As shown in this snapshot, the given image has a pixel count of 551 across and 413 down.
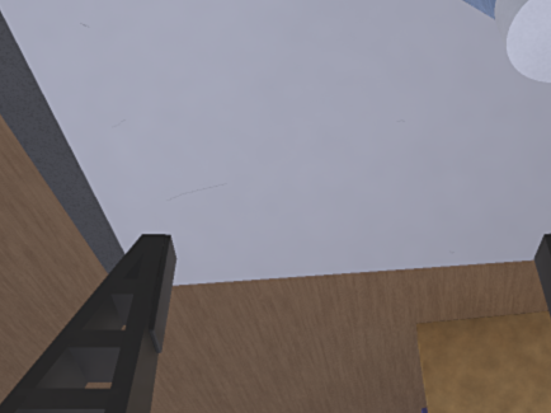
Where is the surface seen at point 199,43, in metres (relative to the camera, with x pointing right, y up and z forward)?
(-0.037, 0.081, 0.325)

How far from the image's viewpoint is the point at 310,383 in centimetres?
256.5

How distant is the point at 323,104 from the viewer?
35.5cm

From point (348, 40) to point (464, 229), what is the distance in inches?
6.99

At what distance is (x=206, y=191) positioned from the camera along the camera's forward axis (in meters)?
0.41

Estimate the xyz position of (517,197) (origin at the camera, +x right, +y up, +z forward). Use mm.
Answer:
(154, 6, 413)

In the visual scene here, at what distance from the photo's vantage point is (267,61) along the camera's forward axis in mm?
333

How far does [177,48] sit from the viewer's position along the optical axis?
0.33m

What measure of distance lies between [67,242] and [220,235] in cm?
153.0

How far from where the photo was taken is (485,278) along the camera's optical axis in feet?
6.58

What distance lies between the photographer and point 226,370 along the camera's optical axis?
2482 mm

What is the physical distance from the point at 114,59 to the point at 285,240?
176 mm

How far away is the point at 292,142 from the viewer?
14.87 inches

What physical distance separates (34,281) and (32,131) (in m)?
1.77

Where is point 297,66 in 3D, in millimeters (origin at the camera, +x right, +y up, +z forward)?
(11, 72, 335)

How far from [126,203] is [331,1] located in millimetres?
192

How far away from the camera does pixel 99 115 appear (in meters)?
0.36
